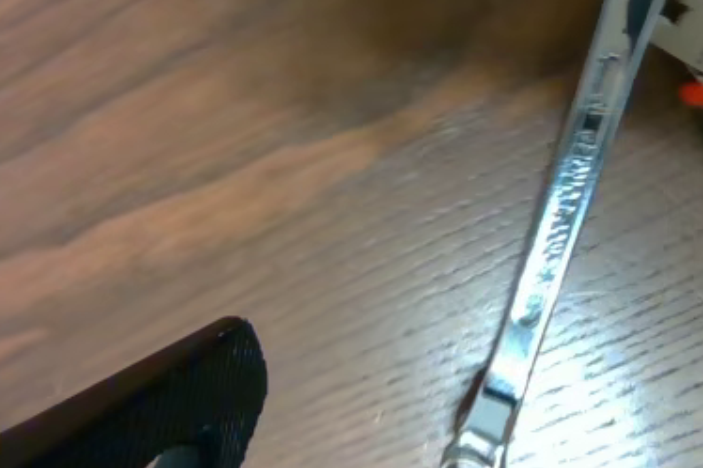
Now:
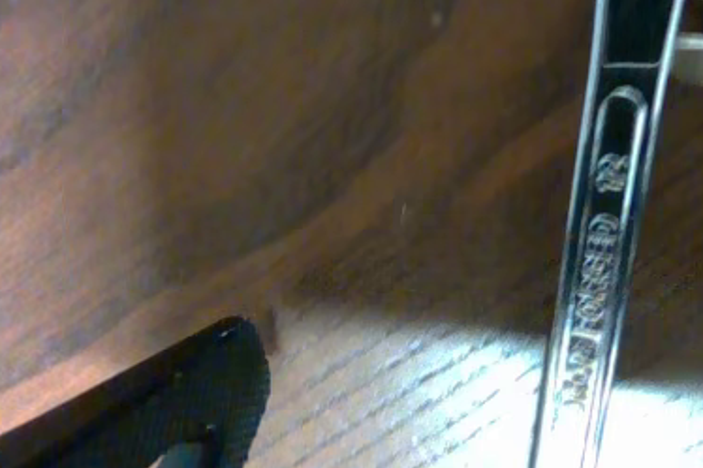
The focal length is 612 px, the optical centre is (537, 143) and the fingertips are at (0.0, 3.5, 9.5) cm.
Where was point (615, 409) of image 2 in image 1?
[574, 272]
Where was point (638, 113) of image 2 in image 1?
[614, 72]
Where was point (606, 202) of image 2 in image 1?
[591, 122]
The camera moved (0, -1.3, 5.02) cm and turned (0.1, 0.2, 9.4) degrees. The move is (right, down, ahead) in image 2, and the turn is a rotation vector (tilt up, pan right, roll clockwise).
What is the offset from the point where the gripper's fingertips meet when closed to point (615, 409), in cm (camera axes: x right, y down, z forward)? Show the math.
Same point in image 1: (574, 272)
Lens distortion: small
Corrected for the turn = (574, 272) rotated by (-0.1, -0.2, -9.4) degrees = (593, 265)
Disparity in y = 265 − 409 = -144 px
Pixels from centre = 265 − 143 = 122 px
Depth = (focal length × move down − pixels from centre × move ahead) ÷ disparity = (612 × (-1.3) − 122 × 5.02) ÷ (-144) = (-795.6 − 612.44) ÷ (-144) = -1408.04 ÷ (-144) = 9.8 cm
Right of the camera = (x − centre x) × depth ÷ focal length = (615 − 537) × 9.8 ÷ 612 = 1.2 cm
Down from the camera = (y − centre y) × depth ÷ focal length = (409 − 143) × 9.8 ÷ 612 = 4.3 cm
From the fingertips = (right, down, depth) − fingertips = (1.2, 4.3, 9.8) − (0.0, 3.5, 9.5) = (1.2, 0.8, 0.3) cm
Between the fingers? yes
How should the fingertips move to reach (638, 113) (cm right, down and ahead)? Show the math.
Same point in image 1: (614, 72)
Lens distortion: small
Corrected for the turn = (614, 72) rotated by (-0.1, -0.2, -9.4) degrees = (599, 62)
Disparity in y = 62 − 113 = -51 px
Pixels from centre = 62 − 143 = -81 px
Depth = (focal length × move down − pixels from centre × move ahead) ÷ disparity = (612 × (-1.3) − (-81) × 5.02) ÷ (-51) = (-795.6 − (-406.62)) ÷ (-51) = -388.98 ÷ (-51) = 7.6 cm
Right of the camera = (x − centre x) × depth ÷ focal length = (638 − 537) × 7.6 ÷ 612 = 1.3 cm
Down from the camera = (y − centre y) × depth ÷ focal length = (113 − 143) × 7.6 ÷ 612 = -0.4 cm
From the fingertips = (right, down, depth) − fingertips = (1.3, -0.4, 7.6) − (0.0, 3.5, 9.5) = (1.3, -3.9, -1.9) cm
Between the fingers? no
